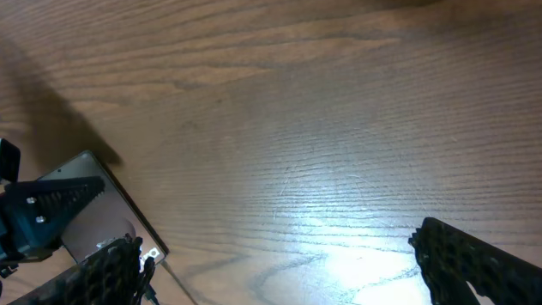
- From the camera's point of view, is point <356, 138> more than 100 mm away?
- Yes
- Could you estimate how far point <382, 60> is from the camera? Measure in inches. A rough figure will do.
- Somewhere near 8 in.
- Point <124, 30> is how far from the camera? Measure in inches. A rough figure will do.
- I'd say 11 in.
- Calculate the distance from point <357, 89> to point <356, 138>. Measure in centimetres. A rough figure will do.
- Straight line: 4 cm.
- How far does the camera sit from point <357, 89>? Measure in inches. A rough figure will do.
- 9 in from the camera.
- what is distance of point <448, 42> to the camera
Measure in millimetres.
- About 200 mm from the camera.
